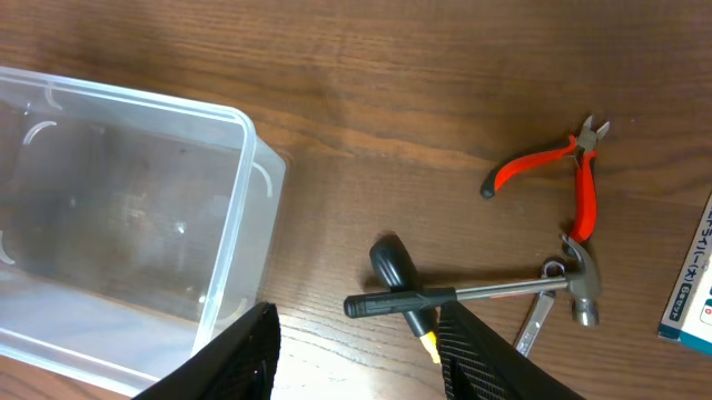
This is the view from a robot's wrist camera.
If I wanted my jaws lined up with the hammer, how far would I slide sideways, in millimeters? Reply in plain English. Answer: Relative to the jaws, the side-to-side position of the hammer is 161 mm right.
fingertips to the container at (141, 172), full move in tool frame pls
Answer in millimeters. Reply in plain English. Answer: Measured from the fingertips in the gripper's frame, the container at (141, 172) lies 202 mm left, 48 mm down and 246 mm forward.
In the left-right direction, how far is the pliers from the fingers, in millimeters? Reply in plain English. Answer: To be in line with the pliers, the fingertips should slide 173 mm right.
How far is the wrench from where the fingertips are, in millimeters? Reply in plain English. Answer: The distance separating the wrench from the fingertips is 237 mm.
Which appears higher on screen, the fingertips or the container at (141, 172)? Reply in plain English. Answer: In the shot, the container at (141, 172) appears higher than the fingertips.
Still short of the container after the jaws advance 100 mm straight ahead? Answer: Yes.
